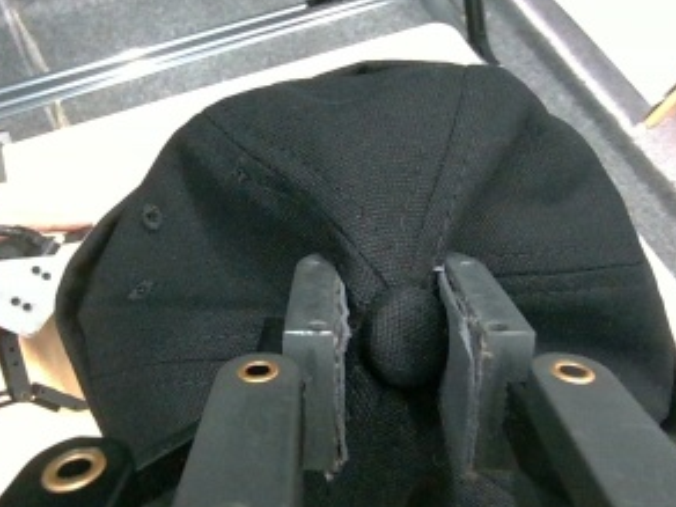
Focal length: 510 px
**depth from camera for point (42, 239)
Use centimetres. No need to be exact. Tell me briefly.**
Estimated at 32 cm.

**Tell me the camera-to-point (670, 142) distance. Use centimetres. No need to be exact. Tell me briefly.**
Estimated at 141 cm.

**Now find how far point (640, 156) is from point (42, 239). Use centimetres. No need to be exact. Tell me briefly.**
I'd say 150 cm.

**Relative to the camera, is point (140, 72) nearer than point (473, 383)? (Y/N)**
N

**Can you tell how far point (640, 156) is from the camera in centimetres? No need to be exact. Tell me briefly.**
About 138 cm.

